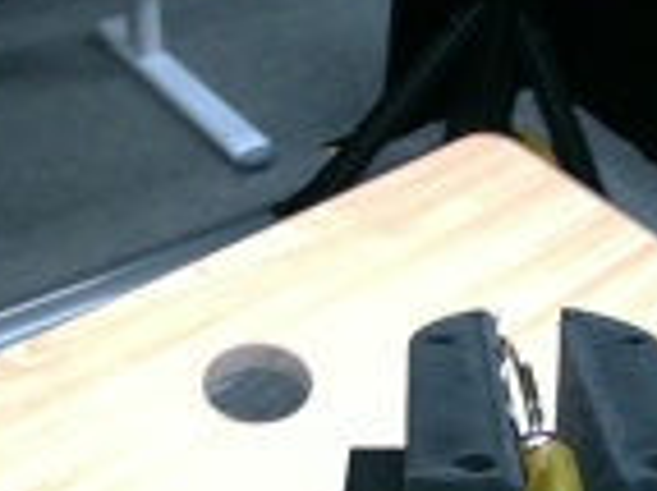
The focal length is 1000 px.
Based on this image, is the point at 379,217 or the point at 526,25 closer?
the point at 379,217

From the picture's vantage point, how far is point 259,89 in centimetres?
186.4

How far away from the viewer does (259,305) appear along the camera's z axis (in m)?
0.500

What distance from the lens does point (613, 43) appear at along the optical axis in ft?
4.731

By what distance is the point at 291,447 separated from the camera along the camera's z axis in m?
0.434

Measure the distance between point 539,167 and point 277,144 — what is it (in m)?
1.159

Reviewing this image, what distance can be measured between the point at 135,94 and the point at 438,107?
22.74 inches

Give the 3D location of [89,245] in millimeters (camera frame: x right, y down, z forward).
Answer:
(-341, 3, 1491)

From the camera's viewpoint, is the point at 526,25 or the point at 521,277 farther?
the point at 526,25

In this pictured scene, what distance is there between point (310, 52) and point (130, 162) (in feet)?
1.640

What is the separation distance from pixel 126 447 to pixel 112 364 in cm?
4.9

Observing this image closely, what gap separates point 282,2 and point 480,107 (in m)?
0.767

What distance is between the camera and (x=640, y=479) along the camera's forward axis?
0.074 m

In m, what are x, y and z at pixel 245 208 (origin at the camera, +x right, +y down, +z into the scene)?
(-0.124, -0.054, 1.585)

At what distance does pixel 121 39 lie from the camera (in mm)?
1876

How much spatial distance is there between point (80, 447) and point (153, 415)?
3.4 cm

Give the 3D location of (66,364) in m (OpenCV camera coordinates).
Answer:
(-0.117, 0.055, 0.462)

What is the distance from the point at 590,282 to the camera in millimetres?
530

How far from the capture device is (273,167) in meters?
1.682

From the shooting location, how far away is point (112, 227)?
1524 mm

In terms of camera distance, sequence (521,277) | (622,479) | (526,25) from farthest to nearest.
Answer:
(526,25) → (521,277) → (622,479)

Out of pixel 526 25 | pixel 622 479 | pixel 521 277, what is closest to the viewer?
pixel 622 479
